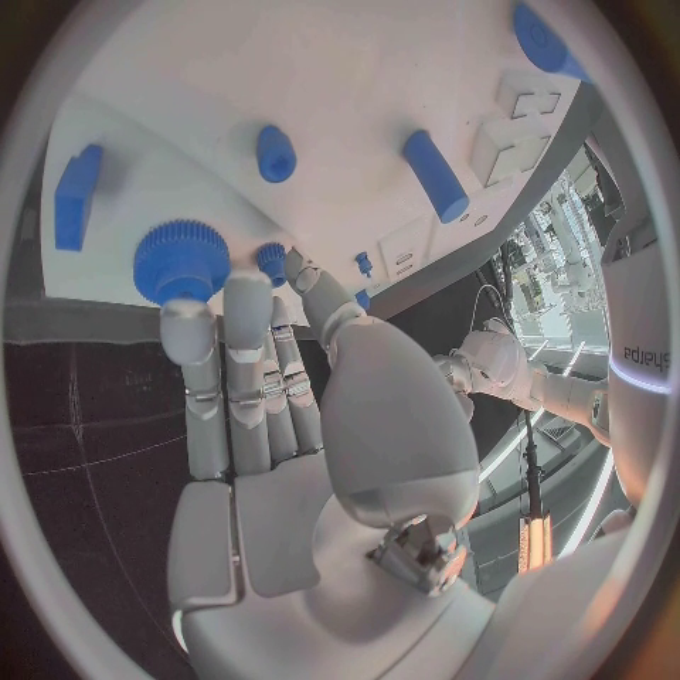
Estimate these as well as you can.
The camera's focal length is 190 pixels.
By my estimate, pixel (466, 264) is 43.4cm from the camera.
Of pixel (404, 191) and the blue gear at (182, 259), the one nearer the lens is the blue gear at (182, 259).
Measured point to point, pixel (353, 157) and pixel (466, 264) are 51.1cm apart.
The distance between the lens and pixel (333, 214) is 11.8cm.
